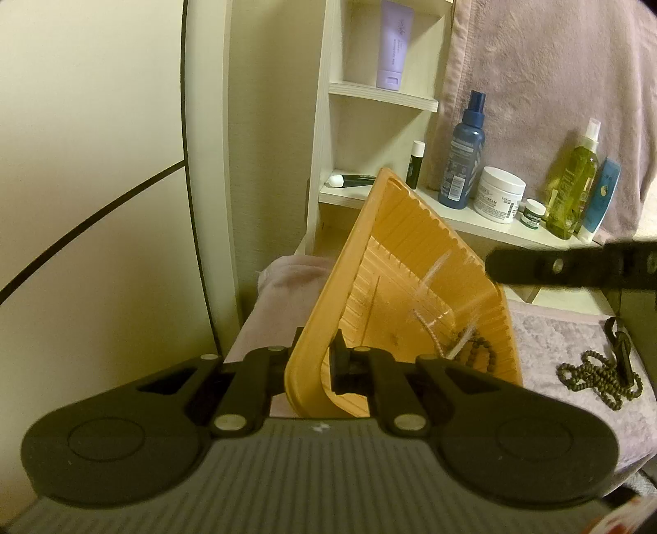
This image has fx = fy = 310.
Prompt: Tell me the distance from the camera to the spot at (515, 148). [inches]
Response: roughly 13.4 in

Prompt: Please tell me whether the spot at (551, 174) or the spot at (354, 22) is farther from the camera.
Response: the spot at (551, 174)

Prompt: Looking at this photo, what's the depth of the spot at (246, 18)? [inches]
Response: roughly 11.9 in

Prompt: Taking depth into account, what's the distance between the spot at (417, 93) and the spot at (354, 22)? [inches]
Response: roughly 4.9 in

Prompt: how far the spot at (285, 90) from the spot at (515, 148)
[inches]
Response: roughly 12.8 in

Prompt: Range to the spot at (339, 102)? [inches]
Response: roughly 13.6 in

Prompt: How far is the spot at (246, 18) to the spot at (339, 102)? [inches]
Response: roughly 7.1 in

